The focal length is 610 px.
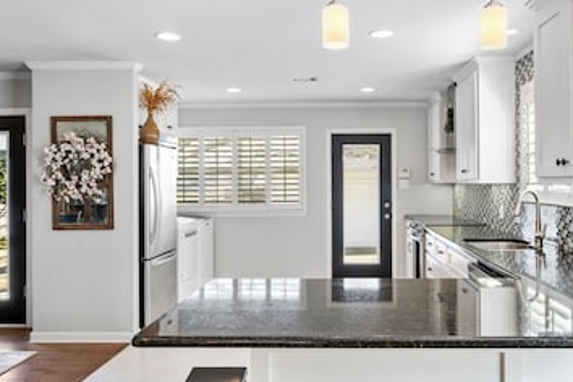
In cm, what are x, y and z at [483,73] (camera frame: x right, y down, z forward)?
(151, -90, 453)

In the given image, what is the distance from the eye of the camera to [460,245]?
3858mm

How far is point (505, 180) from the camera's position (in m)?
4.45

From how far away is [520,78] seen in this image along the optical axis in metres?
4.34

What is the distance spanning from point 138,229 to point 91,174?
567 mm

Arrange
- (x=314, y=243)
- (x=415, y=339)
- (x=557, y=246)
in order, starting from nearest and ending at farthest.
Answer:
(x=415, y=339)
(x=557, y=246)
(x=314, y=243)

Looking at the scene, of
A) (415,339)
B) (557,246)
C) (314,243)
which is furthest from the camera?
(314,243)

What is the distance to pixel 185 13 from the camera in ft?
11.6

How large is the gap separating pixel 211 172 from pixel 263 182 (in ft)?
2.12

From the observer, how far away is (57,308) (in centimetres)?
505

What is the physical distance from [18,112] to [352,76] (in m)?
2.95

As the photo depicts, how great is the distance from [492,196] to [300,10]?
2.73m

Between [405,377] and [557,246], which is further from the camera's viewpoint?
[557,246]

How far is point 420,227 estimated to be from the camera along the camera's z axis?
18.5 ft

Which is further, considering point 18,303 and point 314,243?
point 314,243

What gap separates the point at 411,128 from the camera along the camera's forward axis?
7122mm

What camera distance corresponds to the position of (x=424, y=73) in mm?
5312

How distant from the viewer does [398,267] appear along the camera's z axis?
23.5 feet

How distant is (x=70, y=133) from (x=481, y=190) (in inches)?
144

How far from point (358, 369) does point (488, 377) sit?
397 mm

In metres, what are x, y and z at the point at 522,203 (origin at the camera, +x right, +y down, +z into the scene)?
(1.67, 0.09, 4.17)

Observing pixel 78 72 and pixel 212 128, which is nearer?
pixel 78 72

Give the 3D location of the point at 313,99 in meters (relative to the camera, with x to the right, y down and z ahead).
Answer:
(0.32, -1.05, 6.97)
